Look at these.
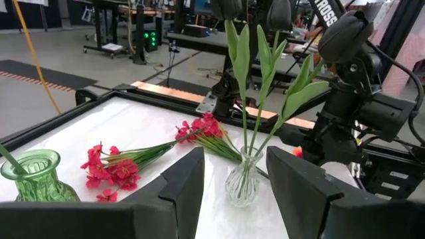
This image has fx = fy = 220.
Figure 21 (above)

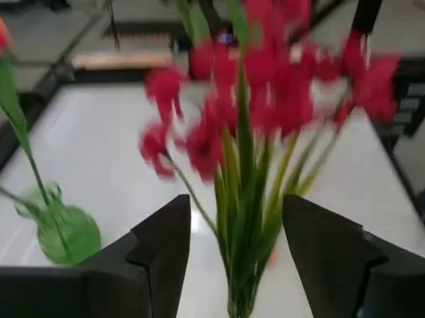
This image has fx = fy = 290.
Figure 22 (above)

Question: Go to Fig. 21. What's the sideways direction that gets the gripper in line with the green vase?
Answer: Left

